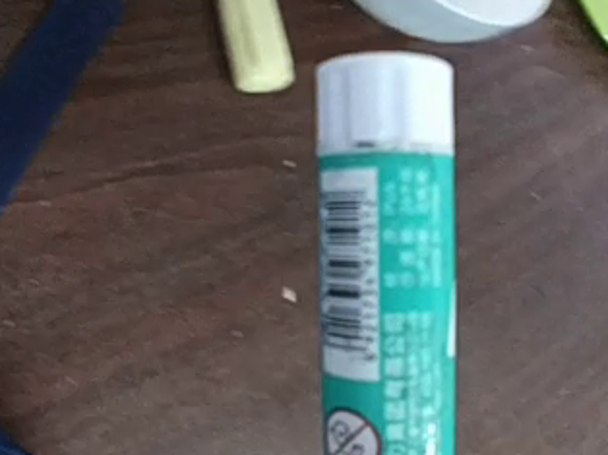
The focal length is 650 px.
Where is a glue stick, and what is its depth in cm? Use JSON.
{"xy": [386, 103], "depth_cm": 8.4}
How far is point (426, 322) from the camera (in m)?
0.09
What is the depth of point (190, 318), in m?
0.23
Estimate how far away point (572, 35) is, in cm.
40.7
